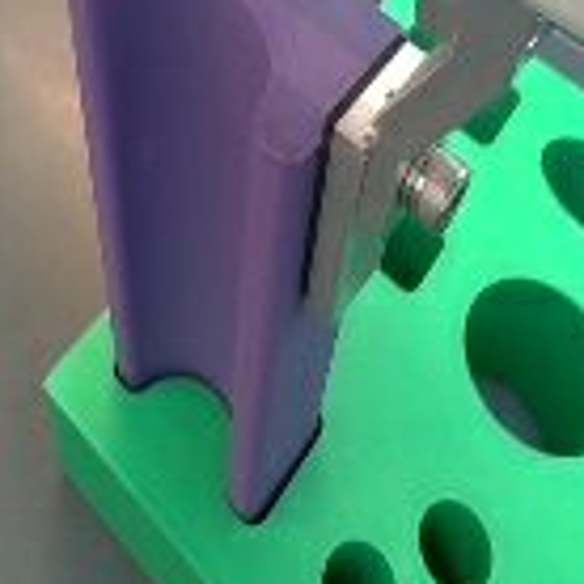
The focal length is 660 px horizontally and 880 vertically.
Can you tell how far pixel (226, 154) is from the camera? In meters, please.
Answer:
0.141 meters
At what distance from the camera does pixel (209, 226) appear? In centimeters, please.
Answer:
15.6 centimeters
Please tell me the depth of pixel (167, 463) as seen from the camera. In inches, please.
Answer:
7.5 inches
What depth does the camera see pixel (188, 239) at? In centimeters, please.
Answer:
16.1 centimeters
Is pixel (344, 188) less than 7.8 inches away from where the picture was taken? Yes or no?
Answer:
yes
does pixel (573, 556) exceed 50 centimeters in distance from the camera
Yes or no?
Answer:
no
